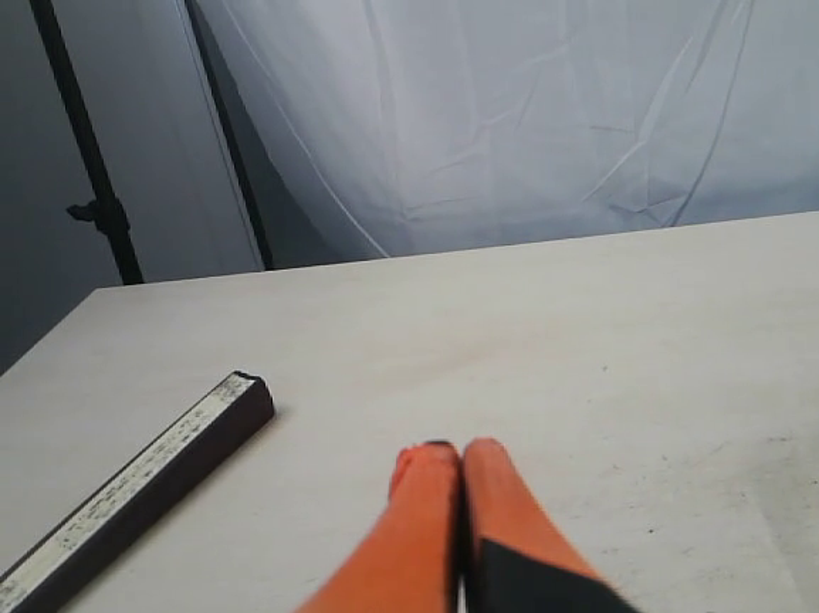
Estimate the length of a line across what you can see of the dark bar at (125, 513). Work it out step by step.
True span: about 3.5 cm
Opposite edges: (101, 485), (143, 533)
Apparent span = sqrt((143 - 101)^2 + (533 - 485)^2) = 64 px
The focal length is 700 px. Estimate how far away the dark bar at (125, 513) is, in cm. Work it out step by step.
Distance from the camera = focal length * true span / apparent span = 700 * 3.5 / 64 = 38.3 cm
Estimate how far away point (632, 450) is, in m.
0.40
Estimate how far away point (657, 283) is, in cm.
56.7
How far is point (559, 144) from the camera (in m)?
0.68
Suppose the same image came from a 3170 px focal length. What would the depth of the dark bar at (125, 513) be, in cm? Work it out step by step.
Distance from the camera = focal length * true span / apparent span = 3170 * 3.5 / 64 = 173.4 cm
